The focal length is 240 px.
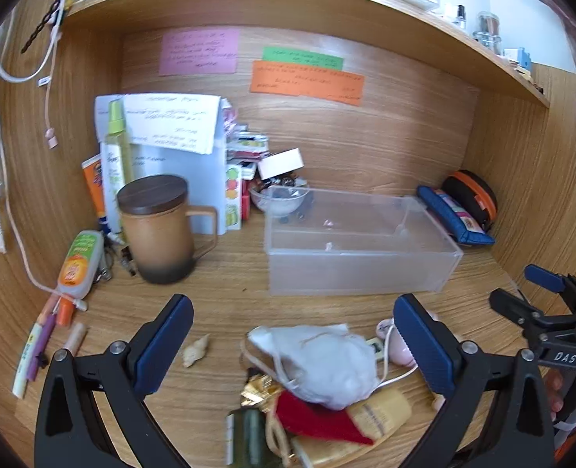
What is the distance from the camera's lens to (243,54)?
1.080 ft

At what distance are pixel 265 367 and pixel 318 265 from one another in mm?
125

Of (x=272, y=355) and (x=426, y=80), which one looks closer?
(x=272, y=355)

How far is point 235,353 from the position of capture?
0.214m

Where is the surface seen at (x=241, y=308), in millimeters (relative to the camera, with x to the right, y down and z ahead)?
(-54, 86, 263)

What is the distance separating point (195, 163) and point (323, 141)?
9.82 inches

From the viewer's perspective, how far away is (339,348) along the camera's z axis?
0.554 ft

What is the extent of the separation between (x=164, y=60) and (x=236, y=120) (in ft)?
0.628

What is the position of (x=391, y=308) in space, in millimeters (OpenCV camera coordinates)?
(134, 97, 281)

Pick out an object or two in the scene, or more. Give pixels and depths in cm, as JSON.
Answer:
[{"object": "white drawstring pouch", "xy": [325, 366], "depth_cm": 15.2}, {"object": "yellow tube", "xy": [376, 409], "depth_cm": 15.0}, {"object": "gold wrapper", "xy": [259, 391], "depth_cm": 12.9}]

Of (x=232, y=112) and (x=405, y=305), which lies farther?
(x=232, y=112)

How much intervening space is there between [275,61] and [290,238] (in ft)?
1.029

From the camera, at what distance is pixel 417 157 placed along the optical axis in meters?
0.473

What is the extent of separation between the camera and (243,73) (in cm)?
35.0

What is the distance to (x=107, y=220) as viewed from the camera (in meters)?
0.323

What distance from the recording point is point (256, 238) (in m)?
0.377

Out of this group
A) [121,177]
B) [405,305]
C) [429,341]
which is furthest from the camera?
[121,177]

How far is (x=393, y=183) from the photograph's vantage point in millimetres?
506
